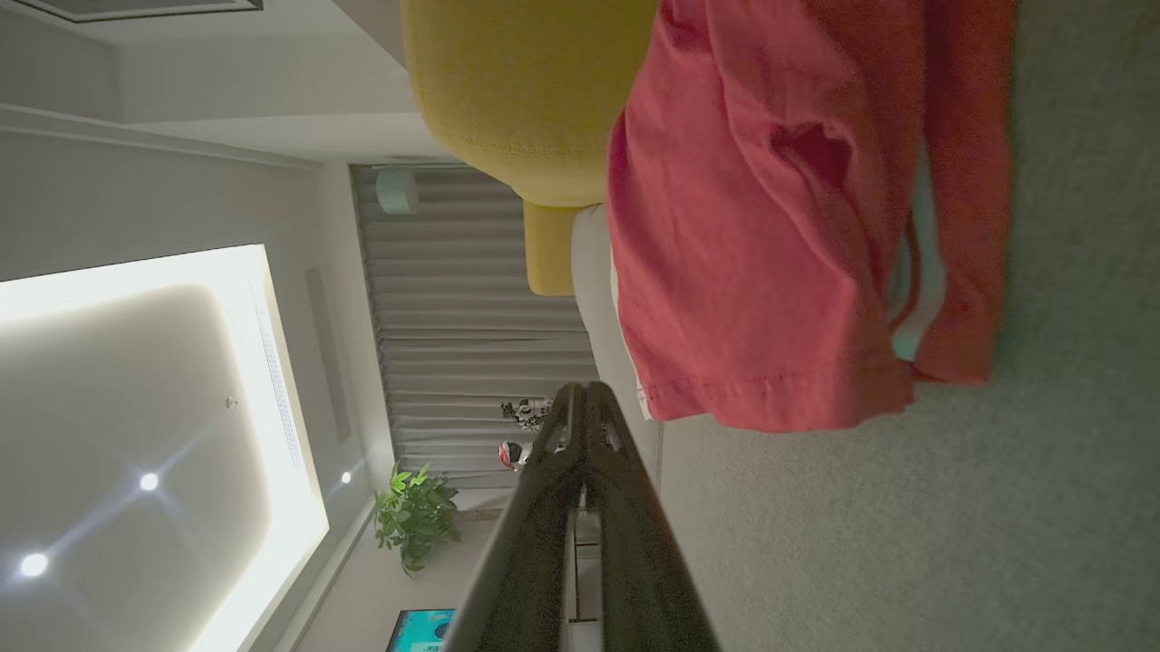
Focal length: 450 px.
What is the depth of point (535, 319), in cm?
405.1
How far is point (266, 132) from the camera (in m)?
2.033
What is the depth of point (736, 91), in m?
0.127
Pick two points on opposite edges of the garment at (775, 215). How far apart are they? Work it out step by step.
True size ≈ 14.2 cm
Edge pixels: (609, 215), (1007, 215)
Size in the image = 1007 - 609 = 398 px
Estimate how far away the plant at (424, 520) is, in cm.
365.4
